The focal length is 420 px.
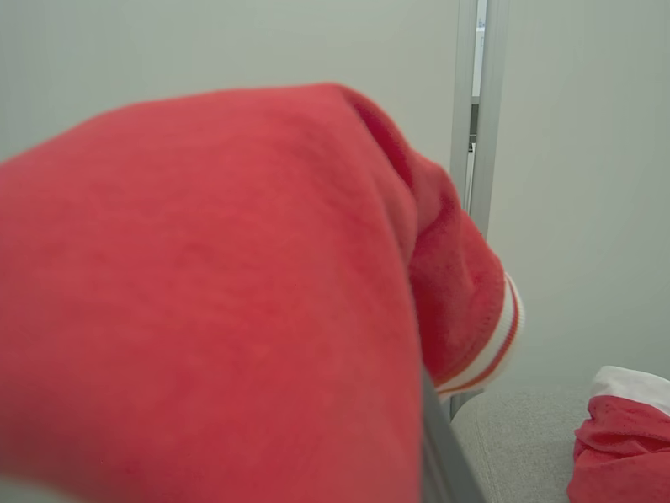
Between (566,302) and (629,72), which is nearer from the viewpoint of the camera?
(629,72)

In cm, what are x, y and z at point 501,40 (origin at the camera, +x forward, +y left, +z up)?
(72.2, -29.6, 37.4)

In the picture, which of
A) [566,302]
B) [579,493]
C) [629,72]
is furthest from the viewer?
[566,302]

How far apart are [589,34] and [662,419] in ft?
2.196

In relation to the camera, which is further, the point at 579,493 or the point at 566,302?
the point at 566,302

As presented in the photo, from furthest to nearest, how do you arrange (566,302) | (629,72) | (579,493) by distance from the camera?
(566,302) → (629,72) → (579,493)

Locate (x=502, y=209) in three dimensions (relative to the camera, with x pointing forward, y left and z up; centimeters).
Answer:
(78.8, -32.0, 8.0)

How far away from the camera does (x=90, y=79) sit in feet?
2.578

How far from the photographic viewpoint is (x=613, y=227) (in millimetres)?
771

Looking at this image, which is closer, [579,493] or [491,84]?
[579,493]

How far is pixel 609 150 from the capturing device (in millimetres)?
742

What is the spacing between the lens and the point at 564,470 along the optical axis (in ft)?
1.306

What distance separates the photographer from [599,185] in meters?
0.758

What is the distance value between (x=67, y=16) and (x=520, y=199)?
0.940 m

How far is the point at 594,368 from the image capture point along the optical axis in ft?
2.722

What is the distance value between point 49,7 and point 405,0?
0.683 meters

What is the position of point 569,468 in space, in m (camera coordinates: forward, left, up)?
(0.401, -0.227, -0.210)

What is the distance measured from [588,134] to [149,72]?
0.831m

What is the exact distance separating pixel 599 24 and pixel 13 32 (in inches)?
43.42

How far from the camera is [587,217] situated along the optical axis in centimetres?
77.2

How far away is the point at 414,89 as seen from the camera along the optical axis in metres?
0.756

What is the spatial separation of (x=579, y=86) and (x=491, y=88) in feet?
0.501

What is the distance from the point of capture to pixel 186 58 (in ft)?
2.513
